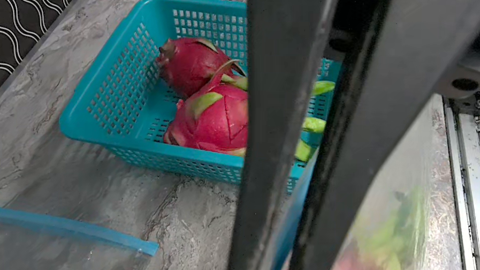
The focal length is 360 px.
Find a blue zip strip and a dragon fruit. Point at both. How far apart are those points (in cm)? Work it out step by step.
Blue zip strip: at (32, 220), depth ≈ 45.9 cm
Dragon fruit: at (190, 59), depth ≈ 50.1 cm
Gap in the image plane ≈ 27.7 cm
Depth gap = 50.1 − 45.9 = 4.2 cm
Total distance = √(gap in the image plane² + depth gap²) = √(27.7² + 4.2²) = 28.0 cm
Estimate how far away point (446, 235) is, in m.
0.43
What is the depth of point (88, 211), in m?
0.46
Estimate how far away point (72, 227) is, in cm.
45.2
